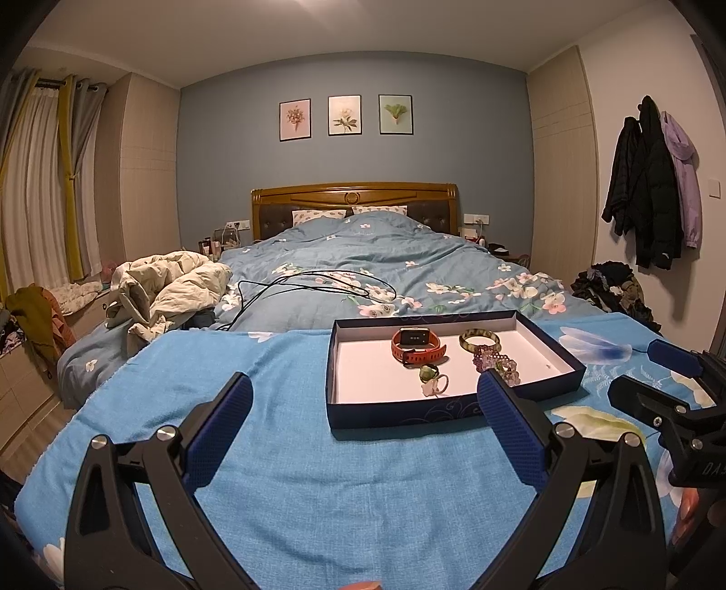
Which is more close to camera, the surface at 388,362 or the surface at 391,235? That would be the surface at 388,362.
Let me know the depth of the surface at 144,217. Give it in feet. Round it. Estimated at 6 feet.
Give the depth of the surface at 541,135 relative to the camera. Give it in feet. Round it. That's 6 feet.
what is distance of the surface at 477,134 to the camera
Give it in feet. Round it. That's 7 feet.
Can you measure the surface at 541,135 to the surface at 388,362? Give it in feet. Round it. They're about 9 feet apart.
